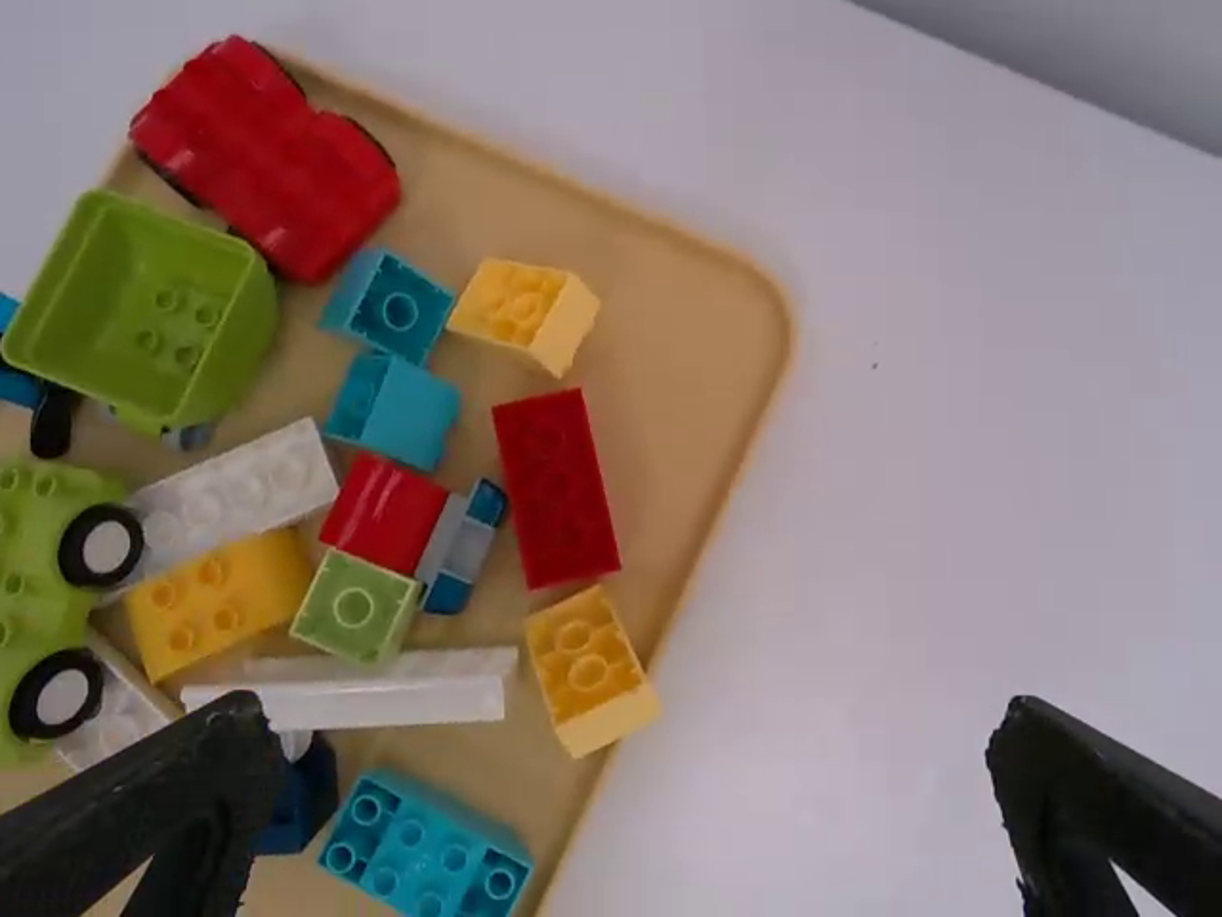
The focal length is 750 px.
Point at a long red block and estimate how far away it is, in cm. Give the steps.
Pixel: (554, 488)
Edge pixels: (533, 396), (575, 580)
Size in the image = sqrt((575 - 533)^2 + (580 - 396)^2) = 189 px
True size ≈ 6.5 cm
Distance = focal length * true size / size in the image = 750 * 6.5 / 189 = 25.8 cm
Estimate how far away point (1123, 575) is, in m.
0.276
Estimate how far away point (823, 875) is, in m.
0.259
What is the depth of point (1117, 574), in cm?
27.6
